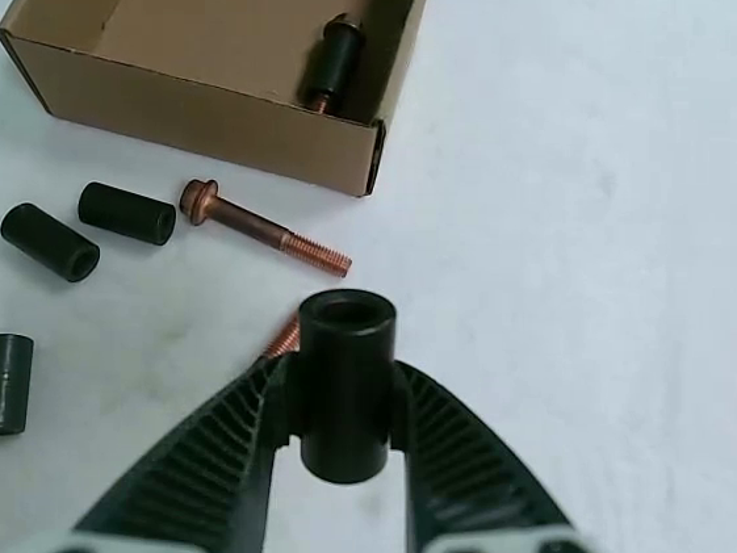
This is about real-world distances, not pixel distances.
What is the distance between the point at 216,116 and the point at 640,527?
0.228 m

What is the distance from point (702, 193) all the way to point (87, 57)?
10.74 inches

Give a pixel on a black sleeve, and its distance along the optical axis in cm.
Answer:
(351, 434), 12.7 cm

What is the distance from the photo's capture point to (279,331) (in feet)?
0.788

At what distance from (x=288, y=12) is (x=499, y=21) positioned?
0.109m

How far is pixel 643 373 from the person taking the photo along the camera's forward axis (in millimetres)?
246

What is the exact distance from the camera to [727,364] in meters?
0.251

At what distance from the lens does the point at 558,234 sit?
0.268m

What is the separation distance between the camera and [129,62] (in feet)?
0.924

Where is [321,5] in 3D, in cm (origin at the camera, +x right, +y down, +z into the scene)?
(-2.4, -13.7, 30.4)

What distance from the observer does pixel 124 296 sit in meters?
0.240

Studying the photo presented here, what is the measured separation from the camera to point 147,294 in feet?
0.792

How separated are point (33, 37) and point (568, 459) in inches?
10.62

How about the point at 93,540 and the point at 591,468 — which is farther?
the point at 591,468

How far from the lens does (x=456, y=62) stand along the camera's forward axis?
30.1 cm

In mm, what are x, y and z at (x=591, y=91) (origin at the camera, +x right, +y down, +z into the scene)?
(112, -93, 301)

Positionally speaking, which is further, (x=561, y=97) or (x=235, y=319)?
(x=561, y=97)

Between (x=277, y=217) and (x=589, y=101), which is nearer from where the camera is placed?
(x=277, y=217)
